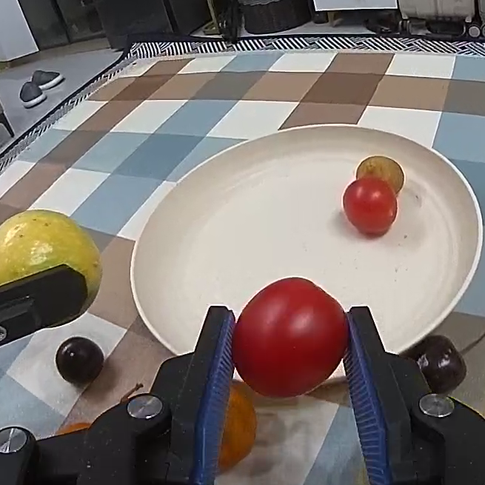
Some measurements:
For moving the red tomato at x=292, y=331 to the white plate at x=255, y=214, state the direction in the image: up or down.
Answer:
Up
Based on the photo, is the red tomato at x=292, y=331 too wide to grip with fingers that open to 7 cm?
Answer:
No
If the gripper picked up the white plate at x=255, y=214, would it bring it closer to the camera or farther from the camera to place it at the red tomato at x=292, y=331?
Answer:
Closer
